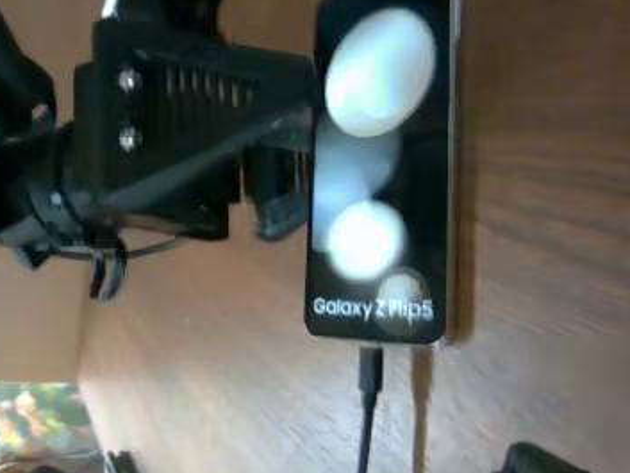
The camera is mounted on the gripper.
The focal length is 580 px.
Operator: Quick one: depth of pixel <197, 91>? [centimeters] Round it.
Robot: I'd say 20 cm.
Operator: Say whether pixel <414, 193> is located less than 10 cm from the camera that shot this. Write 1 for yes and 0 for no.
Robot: 0
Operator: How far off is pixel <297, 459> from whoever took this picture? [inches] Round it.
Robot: Roughly 13 in from the viewpoint.
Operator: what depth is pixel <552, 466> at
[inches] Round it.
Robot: It's about 3 in away.
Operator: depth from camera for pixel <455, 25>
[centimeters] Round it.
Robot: 25 cm from the camera.
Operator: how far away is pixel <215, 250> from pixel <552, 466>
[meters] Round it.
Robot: They're about 0.38 m apart.
